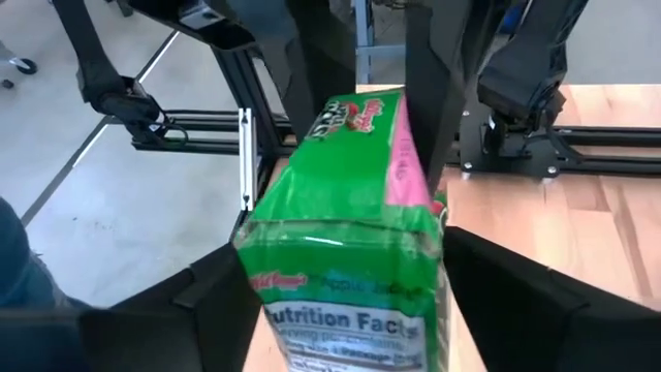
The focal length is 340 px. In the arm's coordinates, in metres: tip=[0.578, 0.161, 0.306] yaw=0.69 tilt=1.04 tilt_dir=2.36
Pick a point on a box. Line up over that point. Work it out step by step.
Box: at (346, 223)
Where the gripper would land: (361, 241)
Error right in the picture ~ 0.001 m
Error up in the picture ~ -0.021 m (measured in the arm's xy plane; from this camera angle, the point appears above the landing spot)
Picture right, in the arm's axes = (cos(yaw), sin(yaw)) = (cos(0.69), sin(0.69)) = (0.771, 0.637)
Picture up, in the arm's axes = (-sin(yaw), cos(yaw)) = (-0.637, 0.771)
Move = error right * picture right + error up * picture up = 0.001 * (0.771, 0.637) + (-0.021) * (-0.637, 0.771) = (0.014, -0.016) m
New position = tip + move = (0.578, 0.161) + (0.014, -0.016) = (0.592, 0.145) m
Distance to move = sqrt(0.014**2 + (-0.016)**2) = 0.021 m
Lined up before the move (within 0.02 m)? 0.021 >= 0.02, so no
